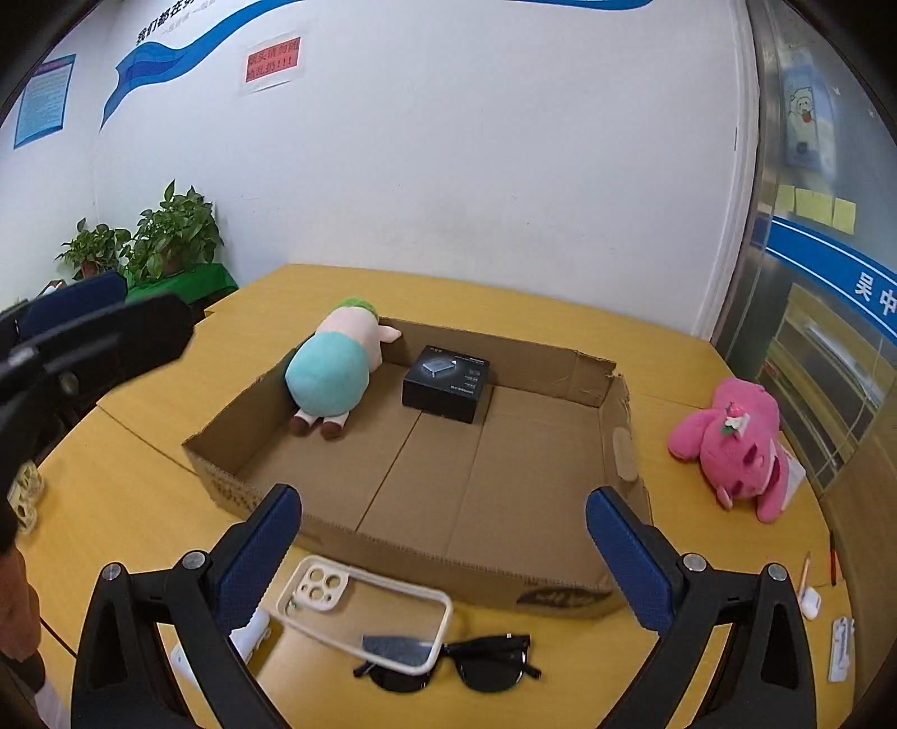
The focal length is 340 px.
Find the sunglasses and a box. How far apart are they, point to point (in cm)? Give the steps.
Sunglasses: at (476, 661), depth ≈ 21.0 cm
Box: at (449, 381), depth ≈ 44.1 cm
Offset across the image ≈ 22.8 cm
Depth offset = 44.1 − 21.0 = 23.1 cm
Straight-line distance = √(offset across the image² + depth offset²) = √(22.8² + 23.1²) = 32.5 cm
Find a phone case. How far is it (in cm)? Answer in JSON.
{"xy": [363, 612], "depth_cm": 24.5}
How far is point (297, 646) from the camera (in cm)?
20.7
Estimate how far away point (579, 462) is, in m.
0.396
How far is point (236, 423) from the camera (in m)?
0.328
